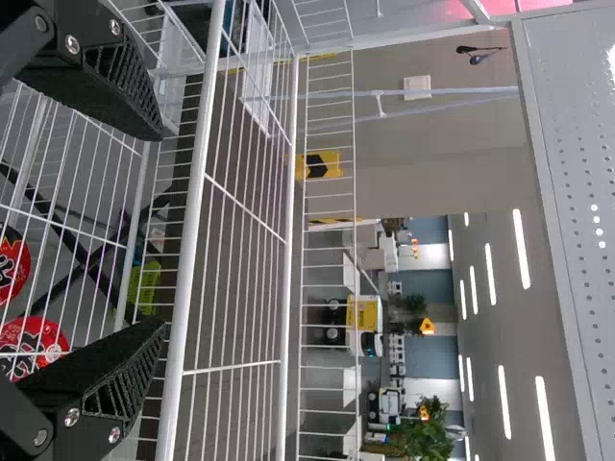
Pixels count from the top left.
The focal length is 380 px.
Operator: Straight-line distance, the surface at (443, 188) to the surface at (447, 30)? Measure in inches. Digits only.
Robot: 55.0
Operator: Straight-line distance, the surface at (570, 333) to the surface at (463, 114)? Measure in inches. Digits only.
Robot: 54.5
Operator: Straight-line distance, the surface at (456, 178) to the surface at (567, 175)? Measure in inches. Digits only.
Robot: 54.0
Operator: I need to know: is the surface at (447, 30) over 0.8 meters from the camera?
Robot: Nope
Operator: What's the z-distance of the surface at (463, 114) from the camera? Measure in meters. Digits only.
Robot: 1.623
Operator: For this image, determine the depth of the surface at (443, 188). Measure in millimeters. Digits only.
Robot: 1913
